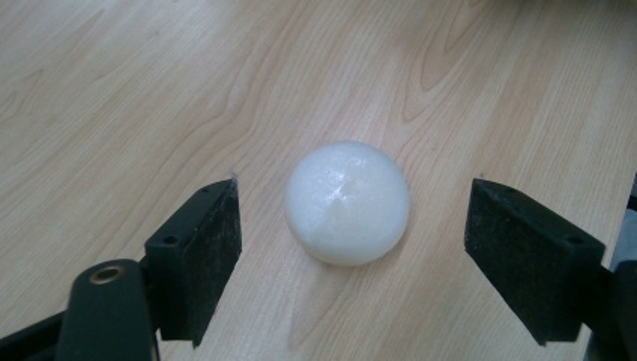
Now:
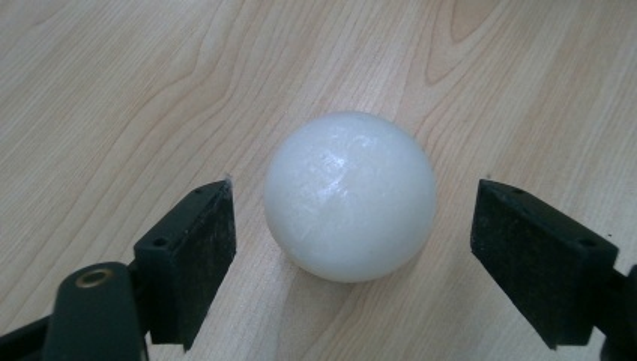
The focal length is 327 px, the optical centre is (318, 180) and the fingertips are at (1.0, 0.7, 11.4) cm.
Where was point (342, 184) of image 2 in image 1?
[342, 191]
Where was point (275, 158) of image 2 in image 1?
[292, 175]
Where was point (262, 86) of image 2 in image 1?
[278, 124]
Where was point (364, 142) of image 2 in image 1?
[357, 162]
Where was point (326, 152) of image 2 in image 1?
[330, 169]
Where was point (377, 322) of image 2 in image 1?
[370, 300]
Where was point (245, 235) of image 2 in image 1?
[266, 237]
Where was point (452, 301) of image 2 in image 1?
[427, 283]
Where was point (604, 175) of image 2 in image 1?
[537, 187]
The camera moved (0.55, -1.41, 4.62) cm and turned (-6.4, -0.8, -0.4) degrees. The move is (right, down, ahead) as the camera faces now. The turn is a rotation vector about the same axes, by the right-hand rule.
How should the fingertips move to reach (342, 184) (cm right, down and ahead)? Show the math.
Match in image 1: (342, 191)
Lens distortion: small
Corrected for the turn = (342, 191) rotated by (6.4, 0.8, 0.4) degrees = (347, 155)
Parallax in y = 155 - 184 = -29 px
Pixels from centre = 155 - 180 = -25 px
Depth = (focal length * move down - pixels from centre * move ahead) / parallax = (327 * (-1.41) - (-25) * 4.62) / (-29) = (-461.07 - (-115.5)) / (-29) = -345.57 / (-29) = 11.9 cm
Right of the camera = (x - centre x) * depth / focal length = (342 - 318) * 11.9 / 327 = 0.9 cm
Down from the camera = (y - centre y) * depth / focal length = (184 - 180) * 11.9 / 327 = 0.1 cm
From the fingertips = (right, down, depth) - fingertips = (0.9, 0.1, 11.9) - (1.0, 0.7, 11.4) = (-0.1, -0.6, 0.5) cm
Between the fingers? maybe
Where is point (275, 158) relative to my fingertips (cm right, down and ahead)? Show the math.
Match in image 1: (292, 175)
Lens distortion: small
Corrected for the turn = (292, 175) rotated by (6.4, 0.8, 0.4) degrees = (297, 138)
Parallax in x = 297 - 275 = 22 px
Pixels from centre = 297 - 318 = -21 px
Depth = (focal length * move right - pixels from centre * move ahead) / parallax = (327 * 0.55 - (-21) * 4.62) / 22 = (179.85 - (-97.02)) / 22 = 276.87 / 22 = 12.6 cm
Right of the camera = (x - centre x) * depth / focal length = (275 - 318) * 12.6 / 327 = -1.7 cm
Down from the camera = (y - centre y) * depth / focal length = (158 - 180) * 12.6 / 327 = -0.8 cm
From the fingertips = (right, down, depth) - fingertips = (-1.7, -0.8, 12.6) - (1.0, 0.7, 11.4) = (-2.7, -1.5, 1.2) cm
Between the fingers? no
